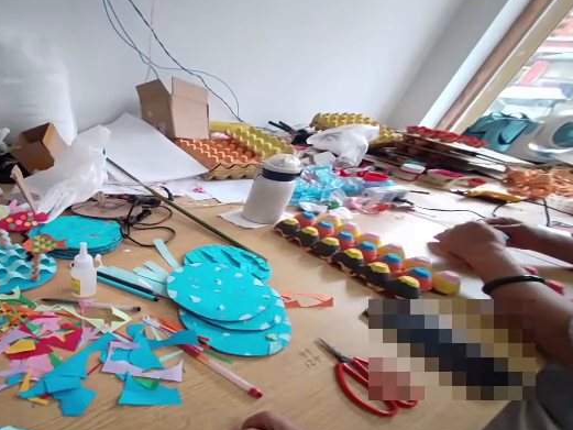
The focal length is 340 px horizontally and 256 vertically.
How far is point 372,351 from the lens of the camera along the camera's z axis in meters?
0.490

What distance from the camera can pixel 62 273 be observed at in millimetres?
433

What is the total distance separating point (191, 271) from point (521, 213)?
105.5 cm

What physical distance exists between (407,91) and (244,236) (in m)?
2.145

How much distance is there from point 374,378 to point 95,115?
3.516 ft

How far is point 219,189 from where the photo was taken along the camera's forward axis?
93.2 centimetres

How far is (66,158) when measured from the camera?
0.596 meters

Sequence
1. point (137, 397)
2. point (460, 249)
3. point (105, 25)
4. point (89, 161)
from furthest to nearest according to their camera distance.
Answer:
1. point (105, 25)
2. point (460, 249)
3. point (89, 161)
4. point (137, 397)

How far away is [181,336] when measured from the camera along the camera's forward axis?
15.19 inches

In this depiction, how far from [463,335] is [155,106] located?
1023 millimetres

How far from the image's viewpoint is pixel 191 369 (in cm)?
35.7

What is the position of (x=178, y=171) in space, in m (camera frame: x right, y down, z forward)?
(-0.279, -0.160, 0.920)

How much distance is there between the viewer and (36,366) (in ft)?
0.921

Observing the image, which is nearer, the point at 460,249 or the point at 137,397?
the point at 137,397

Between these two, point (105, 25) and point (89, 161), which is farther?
point (105, 25)

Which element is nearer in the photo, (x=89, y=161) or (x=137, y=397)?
(x=137, y=397)

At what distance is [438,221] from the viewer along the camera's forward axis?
42.12 inches

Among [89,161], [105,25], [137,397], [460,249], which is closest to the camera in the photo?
[137,397]

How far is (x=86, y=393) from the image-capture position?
27.7 centimetres

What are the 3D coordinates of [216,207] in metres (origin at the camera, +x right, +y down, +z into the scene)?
(-0.155, -0.025, 0.813)

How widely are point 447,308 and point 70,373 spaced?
0.575 m

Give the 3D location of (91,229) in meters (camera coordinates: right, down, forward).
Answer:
(-0.325, 0.026, 0.533)

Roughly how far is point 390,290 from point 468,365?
14.9cm
